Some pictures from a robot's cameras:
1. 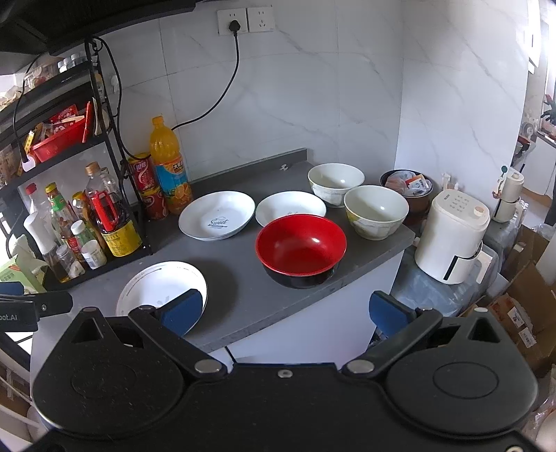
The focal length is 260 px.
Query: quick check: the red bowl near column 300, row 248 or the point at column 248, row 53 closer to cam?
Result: the red bowl near column 300, row 248
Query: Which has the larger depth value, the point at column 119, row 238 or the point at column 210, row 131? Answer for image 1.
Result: the point at column 210, row 131
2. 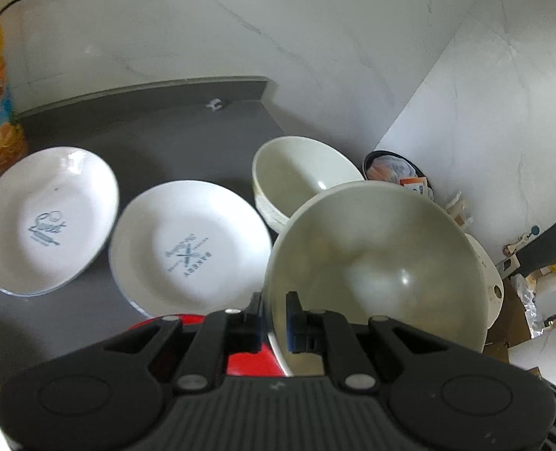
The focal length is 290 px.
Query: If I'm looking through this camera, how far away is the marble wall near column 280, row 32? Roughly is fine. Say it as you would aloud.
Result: forty-two centimetres
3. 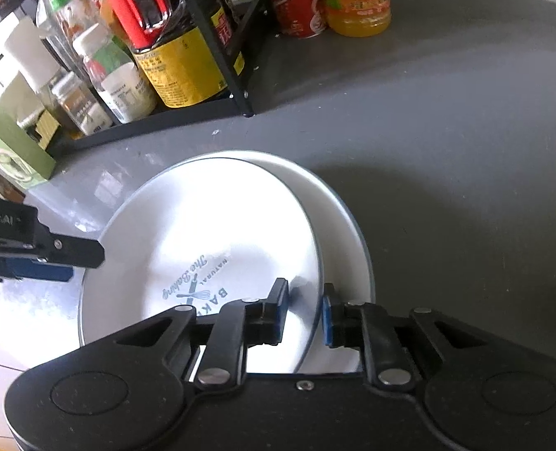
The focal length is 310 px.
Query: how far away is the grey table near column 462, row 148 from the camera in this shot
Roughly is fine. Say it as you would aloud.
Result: twenty-one centimetres
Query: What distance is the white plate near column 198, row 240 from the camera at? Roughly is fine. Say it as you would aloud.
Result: twenty centimetres
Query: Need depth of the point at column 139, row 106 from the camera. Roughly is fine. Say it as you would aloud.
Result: thirty-two centimetres
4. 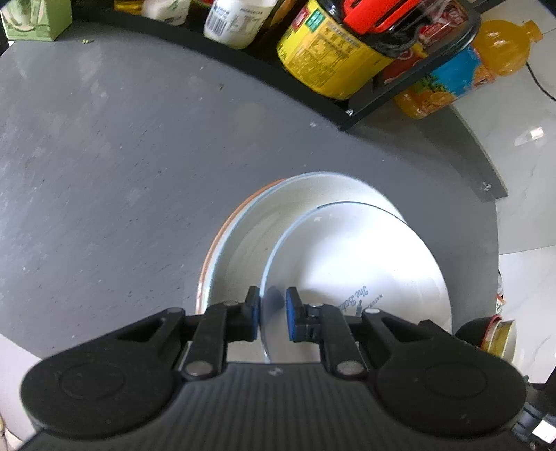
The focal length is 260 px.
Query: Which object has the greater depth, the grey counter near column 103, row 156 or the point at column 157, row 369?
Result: the grey counter near column 103, row 156
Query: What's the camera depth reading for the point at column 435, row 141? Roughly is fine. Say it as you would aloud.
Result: thirty-eight centimetres
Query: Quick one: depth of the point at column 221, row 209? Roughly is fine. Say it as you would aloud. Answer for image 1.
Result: seventy-one centimetres
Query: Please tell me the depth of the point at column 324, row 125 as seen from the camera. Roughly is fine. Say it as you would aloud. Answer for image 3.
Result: twenty-six centimetres
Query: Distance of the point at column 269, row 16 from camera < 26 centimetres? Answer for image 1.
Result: no
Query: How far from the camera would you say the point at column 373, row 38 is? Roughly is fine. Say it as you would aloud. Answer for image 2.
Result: fifty-two centimetres
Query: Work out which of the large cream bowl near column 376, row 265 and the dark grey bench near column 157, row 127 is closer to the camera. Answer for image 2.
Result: the large cream bowl
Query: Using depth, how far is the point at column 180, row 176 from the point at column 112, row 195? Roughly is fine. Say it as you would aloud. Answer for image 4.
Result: five centimetres
